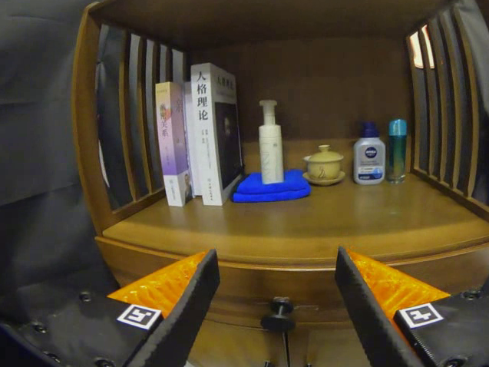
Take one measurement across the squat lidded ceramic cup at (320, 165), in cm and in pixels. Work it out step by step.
Physical span: about 7.4 cm
Edge pixels: (304, 165), (343, 165)
Span in the image = 343 - 304 = 39 px
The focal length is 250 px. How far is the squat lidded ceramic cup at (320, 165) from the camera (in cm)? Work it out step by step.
Depth = focal length * physical span / span in the image = 250 * 7.4 / 39 = 47.4 cm
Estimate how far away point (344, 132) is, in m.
0.535
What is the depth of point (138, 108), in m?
0.377
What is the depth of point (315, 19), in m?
0.393
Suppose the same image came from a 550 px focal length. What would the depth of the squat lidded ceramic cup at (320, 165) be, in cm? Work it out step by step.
Depth = focal length * physical span / span in the image = 550 * 7.4 / 39 = 104.4 cm
